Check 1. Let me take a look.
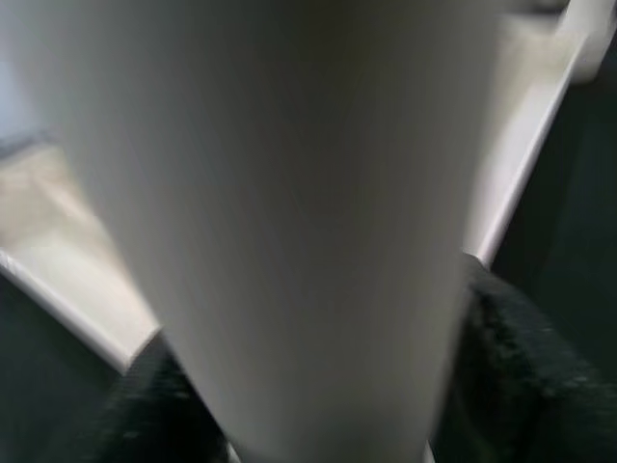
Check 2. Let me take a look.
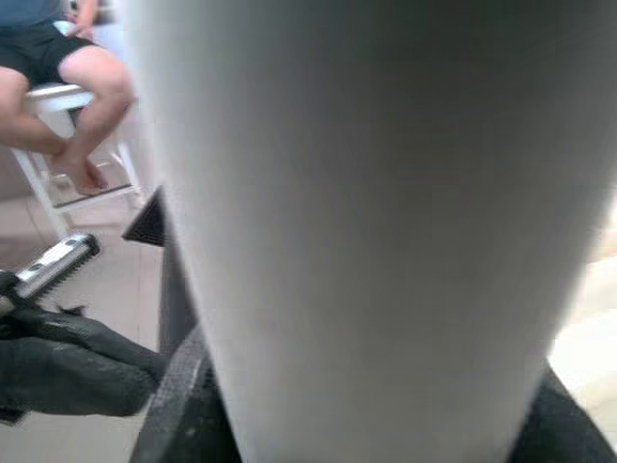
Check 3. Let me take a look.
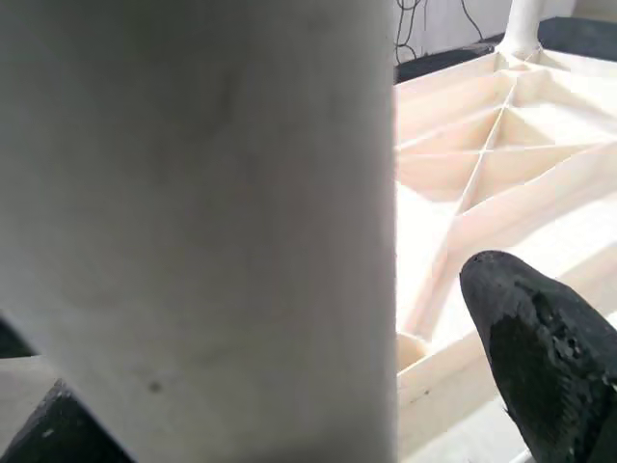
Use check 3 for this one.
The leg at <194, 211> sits 4.9 cm from the camera.
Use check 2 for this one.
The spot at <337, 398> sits 6.1 cm from the camera.
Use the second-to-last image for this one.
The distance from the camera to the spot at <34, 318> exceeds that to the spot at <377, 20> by 12.7 cm.
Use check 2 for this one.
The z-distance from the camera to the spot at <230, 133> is 4.6 cm.
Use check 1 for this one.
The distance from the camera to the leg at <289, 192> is 4.8 cm.
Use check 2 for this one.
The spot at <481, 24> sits 3.9 cm from the camera.
